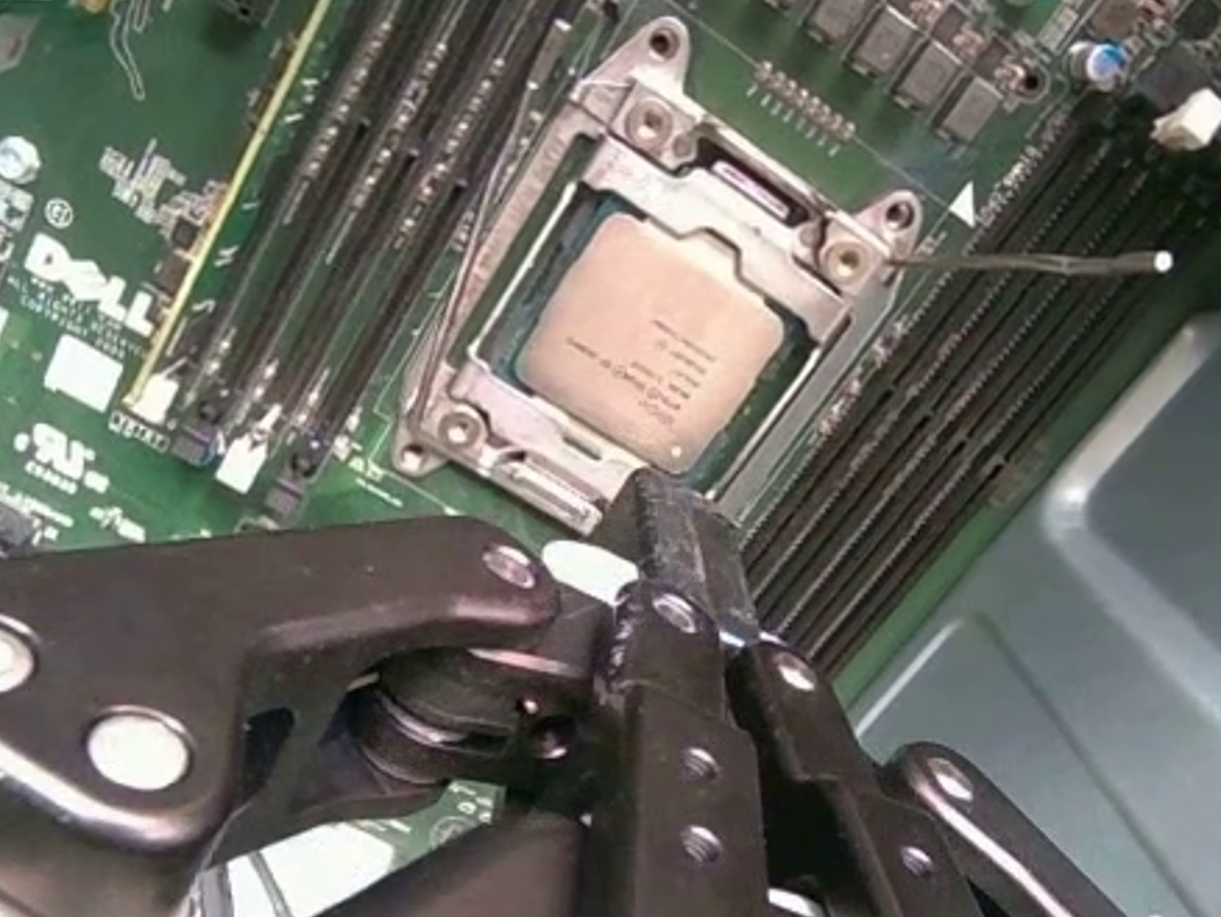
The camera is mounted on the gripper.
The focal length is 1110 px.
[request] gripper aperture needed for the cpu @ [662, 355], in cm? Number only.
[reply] 4.5
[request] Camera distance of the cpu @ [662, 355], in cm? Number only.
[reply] 22.3
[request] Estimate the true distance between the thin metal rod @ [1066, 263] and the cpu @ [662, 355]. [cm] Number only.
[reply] 7.9
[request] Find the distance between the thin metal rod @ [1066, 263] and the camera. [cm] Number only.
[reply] 17.0
